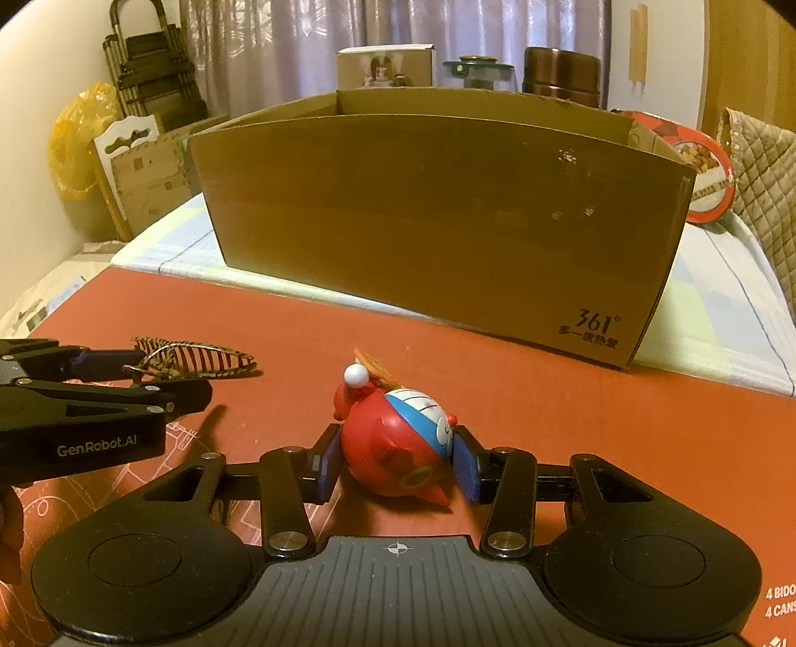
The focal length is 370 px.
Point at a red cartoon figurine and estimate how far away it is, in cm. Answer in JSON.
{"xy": [396, 439], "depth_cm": 11.4}
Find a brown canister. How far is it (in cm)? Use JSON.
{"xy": [553, 72], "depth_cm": 34.7}
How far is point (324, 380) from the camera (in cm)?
20.7
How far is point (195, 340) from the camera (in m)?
0.239
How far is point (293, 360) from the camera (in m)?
0.220
